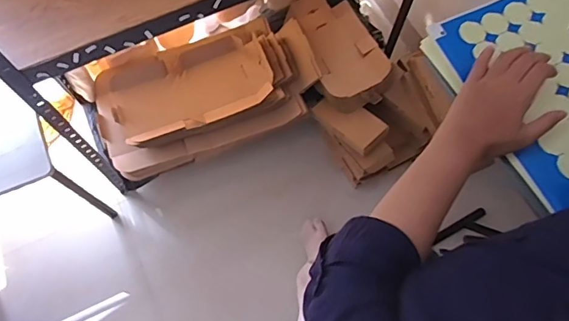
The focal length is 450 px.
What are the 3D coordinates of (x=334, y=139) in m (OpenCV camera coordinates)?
(0.148, -0.062, 1.360)

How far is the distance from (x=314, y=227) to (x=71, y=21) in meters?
0.85

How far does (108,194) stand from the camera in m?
1.38

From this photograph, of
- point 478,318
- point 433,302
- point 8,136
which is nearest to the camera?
point 478,318

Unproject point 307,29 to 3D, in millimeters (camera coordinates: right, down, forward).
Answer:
(69, -399, 1386)

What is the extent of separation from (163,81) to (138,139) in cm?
18.2

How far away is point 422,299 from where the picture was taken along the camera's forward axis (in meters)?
0.30

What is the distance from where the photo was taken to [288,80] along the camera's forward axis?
4.177 feet

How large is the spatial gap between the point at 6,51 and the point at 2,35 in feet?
0.12

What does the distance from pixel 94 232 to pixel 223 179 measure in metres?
0.52

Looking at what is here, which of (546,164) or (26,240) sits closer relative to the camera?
(546,164)

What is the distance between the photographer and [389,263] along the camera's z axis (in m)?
0.35

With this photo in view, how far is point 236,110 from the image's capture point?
1.28 m

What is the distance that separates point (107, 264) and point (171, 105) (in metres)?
0.68

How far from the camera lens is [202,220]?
148.6 centimetres

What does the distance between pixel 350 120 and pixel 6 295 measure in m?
1.17

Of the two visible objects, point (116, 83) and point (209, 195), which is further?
point (209, 195)

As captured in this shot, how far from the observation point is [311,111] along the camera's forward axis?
131.9cm

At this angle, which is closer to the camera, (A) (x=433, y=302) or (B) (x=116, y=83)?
(A) (x=433, y=302)

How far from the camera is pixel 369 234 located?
1.230ft

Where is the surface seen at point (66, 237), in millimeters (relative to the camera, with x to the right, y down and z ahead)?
(-743, 262, 1515)

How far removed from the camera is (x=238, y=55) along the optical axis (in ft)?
4.33

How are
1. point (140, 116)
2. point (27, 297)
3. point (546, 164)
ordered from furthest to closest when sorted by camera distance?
point (27, 297), point (140, 116), point (546, 164)
